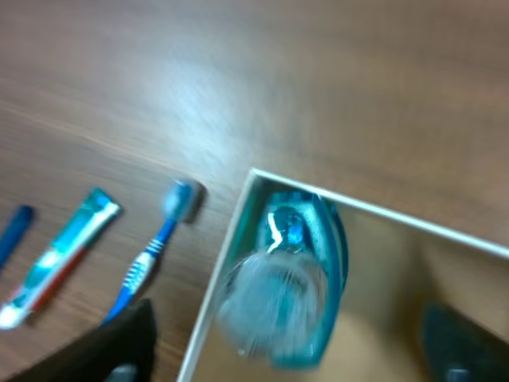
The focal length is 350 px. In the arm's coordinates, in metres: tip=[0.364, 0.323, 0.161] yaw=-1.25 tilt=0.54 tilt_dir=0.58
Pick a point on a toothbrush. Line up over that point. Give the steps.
Toothbrush: at (181, 197)
Where the gripper would land: (303, 305)
Offset right in the image ≈ -0.121 m
Offset up in the image ≈ 0.044 m
Image right, in the arm's axes = (cos(yaw), sin(yaw)) = (cos(-1.25), sin(-1.25)) = (0.315, -0.949)
Image up, in the arm's axes = (-sin(yaw), cos(yaw)) = (0.949, 0.315)
Move = offset right · image right + offset up · image up = -0.121 · (0.315, -0.949) + 0.044 · (0.949, 0.315) = (0.004, 0.129) m
Goal = tip + move = (0.364, 0.323) + (0.004, 0.129) = (0.368, 0.452) m
Length of the move = √(0.004² + 0.129²) = 0.129 m
Already lined up (within 0.02 m)? 0.129 ≥ 0.02, so no
